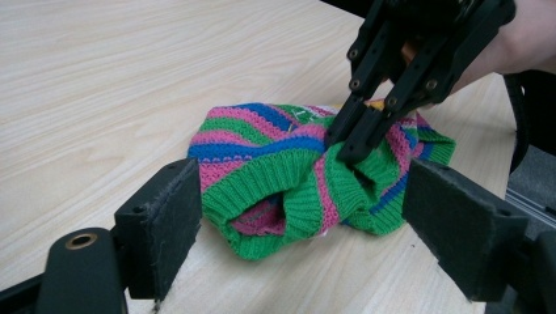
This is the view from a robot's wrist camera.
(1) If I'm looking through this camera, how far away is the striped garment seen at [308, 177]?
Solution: 17.3 centimetres
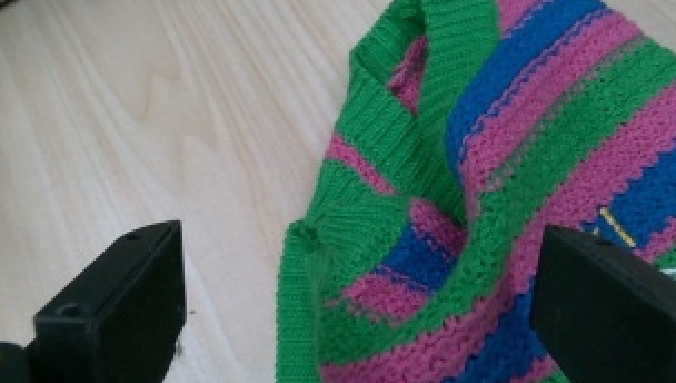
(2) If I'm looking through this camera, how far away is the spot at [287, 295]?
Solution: 16.8 centimetres
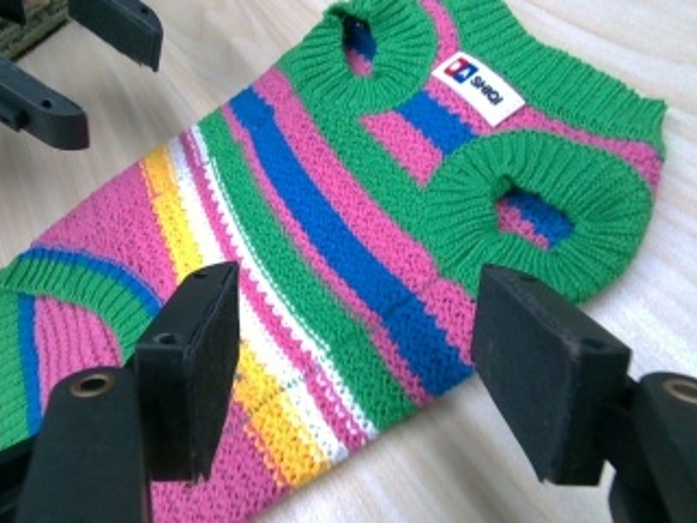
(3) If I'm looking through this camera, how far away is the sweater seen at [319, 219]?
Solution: 17.7 centimetres
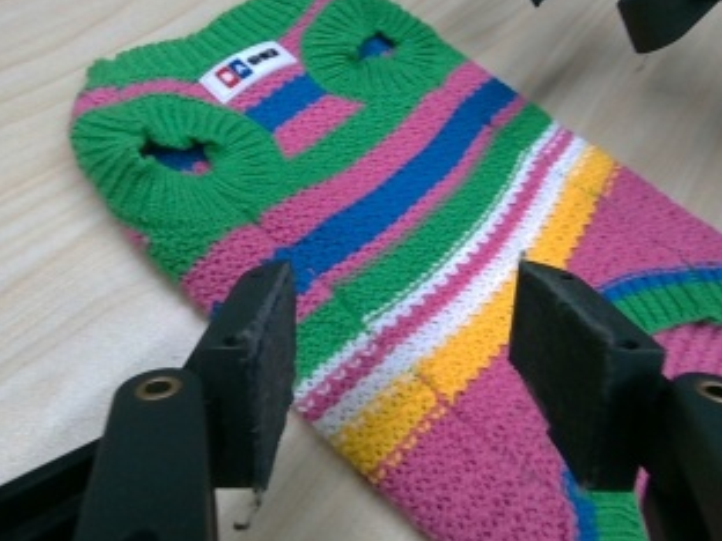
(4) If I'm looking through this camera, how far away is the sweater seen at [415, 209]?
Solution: 17.4 centimetres
